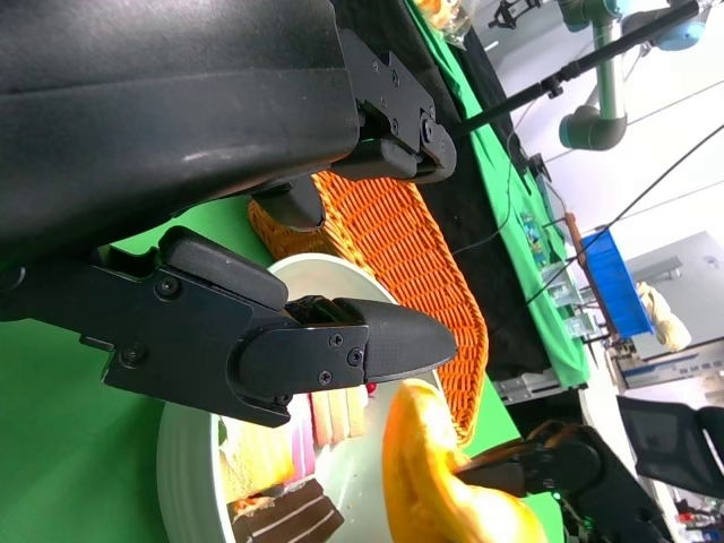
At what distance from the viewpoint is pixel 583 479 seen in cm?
18.2

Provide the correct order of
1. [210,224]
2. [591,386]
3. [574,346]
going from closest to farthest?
[210,224] → [574,346] → [591,386]

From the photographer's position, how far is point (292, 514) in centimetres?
23.8

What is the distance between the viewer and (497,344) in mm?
1048

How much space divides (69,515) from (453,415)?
0.269 meters

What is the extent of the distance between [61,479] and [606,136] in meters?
1.474

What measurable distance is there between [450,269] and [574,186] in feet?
5.358

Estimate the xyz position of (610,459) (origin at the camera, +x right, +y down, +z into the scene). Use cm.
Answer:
(9.8, 7.6, 17.9)

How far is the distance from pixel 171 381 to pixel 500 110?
826 millimetres

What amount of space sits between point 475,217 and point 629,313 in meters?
0.445

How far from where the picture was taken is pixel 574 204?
1898 millimetres

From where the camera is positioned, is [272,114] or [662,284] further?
[662,284]

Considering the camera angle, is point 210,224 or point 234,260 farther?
point 210,224

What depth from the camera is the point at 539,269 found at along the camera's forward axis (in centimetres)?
97.2

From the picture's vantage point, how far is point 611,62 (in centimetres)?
117.2

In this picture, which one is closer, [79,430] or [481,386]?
[79,430]

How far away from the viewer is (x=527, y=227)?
39.90 inches

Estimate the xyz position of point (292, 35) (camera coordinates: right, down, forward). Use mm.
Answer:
(-11, -35, 65)

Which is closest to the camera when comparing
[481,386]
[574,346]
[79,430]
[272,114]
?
[272,114]

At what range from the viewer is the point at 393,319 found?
0.093m

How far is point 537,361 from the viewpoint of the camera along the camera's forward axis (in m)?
1.037

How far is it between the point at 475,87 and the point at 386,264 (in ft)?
2.377

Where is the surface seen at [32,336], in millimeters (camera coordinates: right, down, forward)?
(-158, 30, 206)
